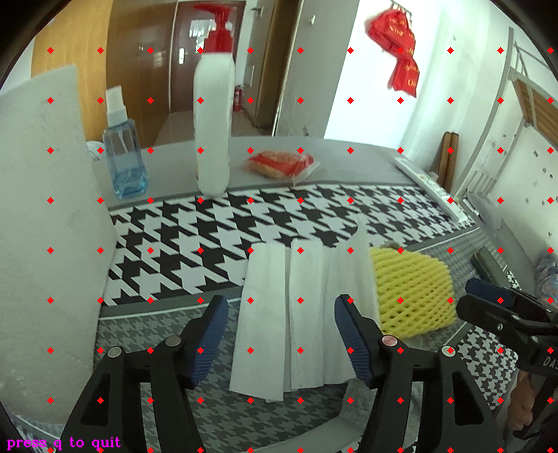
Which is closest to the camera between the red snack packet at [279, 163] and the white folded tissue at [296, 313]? white folded tissue
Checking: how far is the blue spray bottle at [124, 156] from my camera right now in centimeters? 17.0
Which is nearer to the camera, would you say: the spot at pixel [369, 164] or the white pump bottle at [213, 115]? white pump bottle at [213, 115]
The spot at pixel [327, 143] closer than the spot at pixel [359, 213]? no
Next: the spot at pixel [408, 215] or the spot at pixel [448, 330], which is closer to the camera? spot at pixel [448, 330]
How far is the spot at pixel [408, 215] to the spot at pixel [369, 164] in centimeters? 14.1
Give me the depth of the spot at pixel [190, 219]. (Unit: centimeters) 19.2
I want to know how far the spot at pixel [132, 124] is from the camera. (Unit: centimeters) 15.9
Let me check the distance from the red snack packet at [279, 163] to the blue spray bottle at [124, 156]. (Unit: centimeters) 18.1
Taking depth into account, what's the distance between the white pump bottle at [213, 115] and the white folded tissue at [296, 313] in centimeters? 17.3
